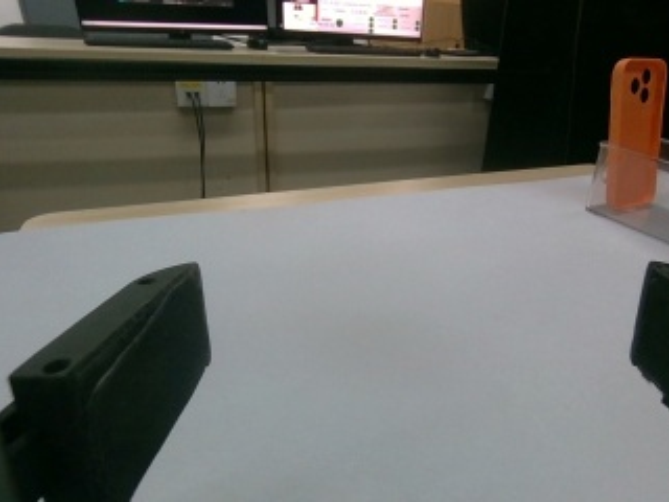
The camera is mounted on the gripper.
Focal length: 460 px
The case at pixel <636, 130> has a depth from the camera of 45 centimeters.
In this image, the depth of the spot at <515, 457> is roughly 19 centimeters.
The z-distance from the camera to the spot at <431, 160> is 185 centimeters.
